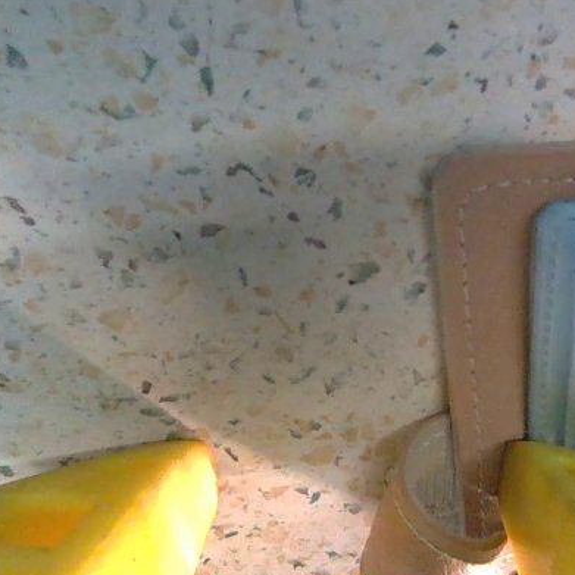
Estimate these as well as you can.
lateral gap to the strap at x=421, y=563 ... right 11 millimetres
